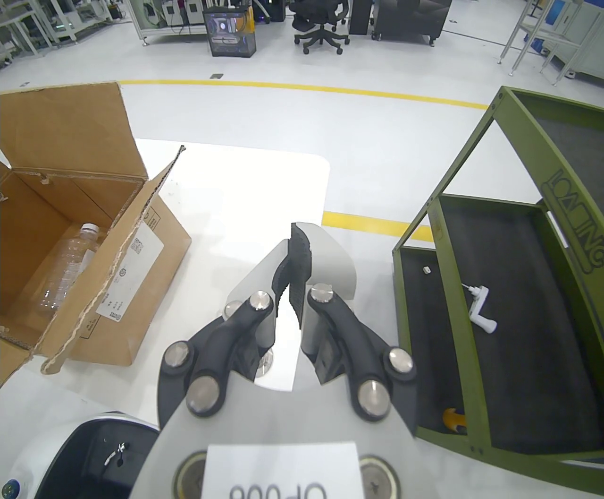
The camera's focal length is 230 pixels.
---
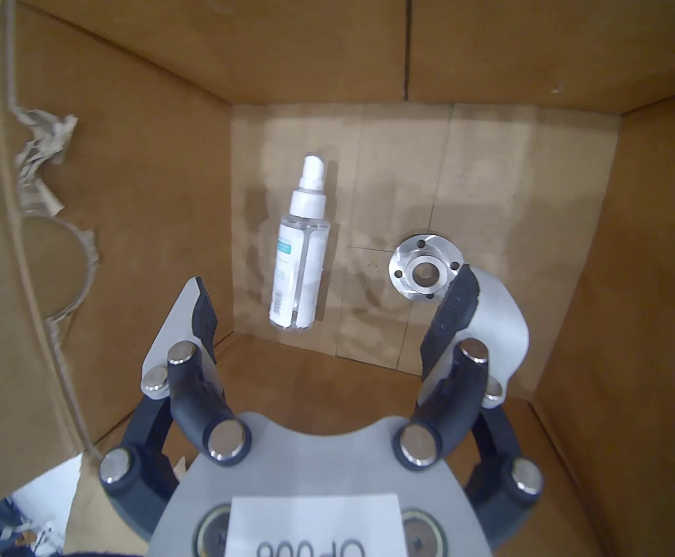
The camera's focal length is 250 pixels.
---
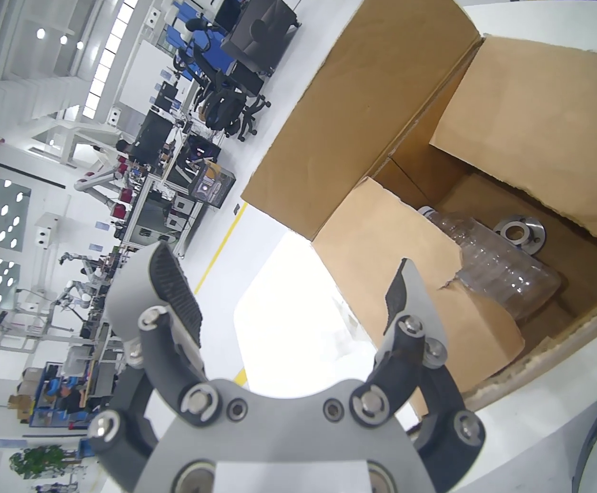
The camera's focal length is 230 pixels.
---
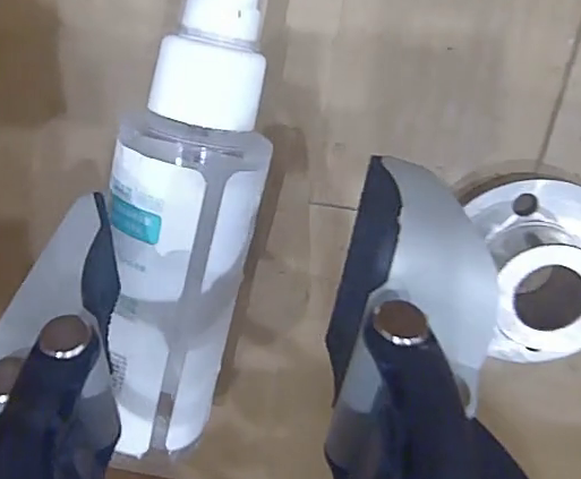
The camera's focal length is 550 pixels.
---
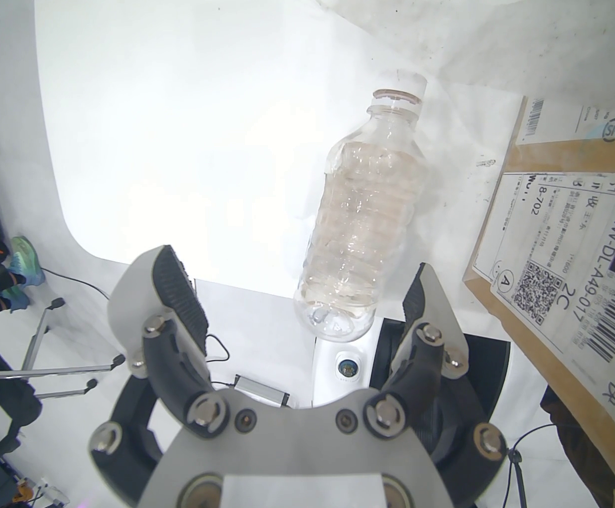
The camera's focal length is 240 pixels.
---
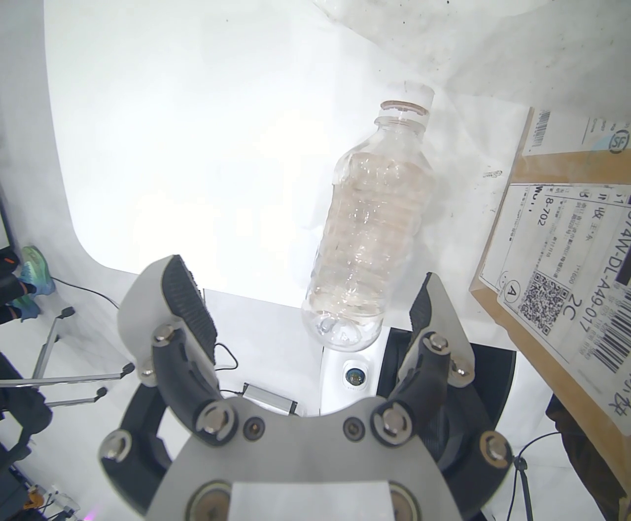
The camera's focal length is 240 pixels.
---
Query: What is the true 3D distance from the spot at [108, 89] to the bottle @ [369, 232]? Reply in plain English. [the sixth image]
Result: Just about 280 mm.
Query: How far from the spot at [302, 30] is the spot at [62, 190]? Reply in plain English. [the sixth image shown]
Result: Straight line: 1427 mm.
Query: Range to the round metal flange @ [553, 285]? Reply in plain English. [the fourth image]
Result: Estimated at 157 mm.
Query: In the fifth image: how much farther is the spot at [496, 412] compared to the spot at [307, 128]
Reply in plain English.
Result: Roughly 382 mm.
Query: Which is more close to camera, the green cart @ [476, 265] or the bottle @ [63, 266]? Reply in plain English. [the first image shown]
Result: The bottle is in front.
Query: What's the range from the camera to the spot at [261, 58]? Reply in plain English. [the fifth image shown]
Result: 175 mm from the camera.
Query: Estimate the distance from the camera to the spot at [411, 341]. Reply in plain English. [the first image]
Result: The spot at [411, 341] sits about 766 mm away.
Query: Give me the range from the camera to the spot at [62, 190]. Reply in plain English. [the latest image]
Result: Looks like 1010 mm.
